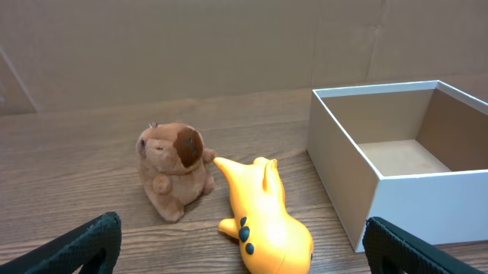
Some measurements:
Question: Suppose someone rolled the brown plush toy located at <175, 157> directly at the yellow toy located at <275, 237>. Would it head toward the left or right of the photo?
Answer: Right.

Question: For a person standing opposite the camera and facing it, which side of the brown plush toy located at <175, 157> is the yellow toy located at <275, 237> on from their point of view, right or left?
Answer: Left.

